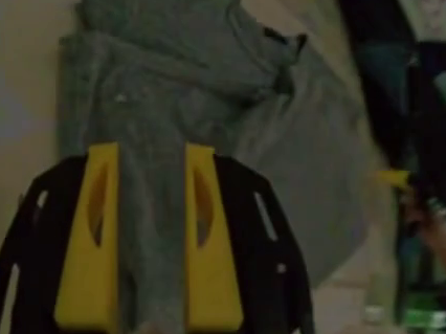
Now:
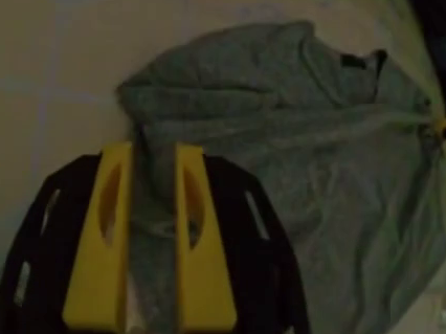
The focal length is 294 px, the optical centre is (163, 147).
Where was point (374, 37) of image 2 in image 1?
[292, 21]
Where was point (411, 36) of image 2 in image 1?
[332, 32]
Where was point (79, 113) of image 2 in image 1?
[52, 10]
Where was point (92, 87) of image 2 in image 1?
out of view
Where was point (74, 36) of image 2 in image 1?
out of view
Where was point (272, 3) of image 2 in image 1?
out of view
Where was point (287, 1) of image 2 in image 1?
out of view
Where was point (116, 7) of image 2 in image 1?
out of view
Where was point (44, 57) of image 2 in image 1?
out of view
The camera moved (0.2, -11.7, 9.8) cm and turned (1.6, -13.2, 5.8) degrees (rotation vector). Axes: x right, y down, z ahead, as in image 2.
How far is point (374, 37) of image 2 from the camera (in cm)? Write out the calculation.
Match in image 1: (292, 21)
Lens distortion: too large to triangulate
Estimated depth ~ 52.6 cm
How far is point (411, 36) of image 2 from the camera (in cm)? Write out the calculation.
Match in image 1: (332, 32)
Lens distortion: too large to triangulate
Estimated depth ~ 65.4 cm
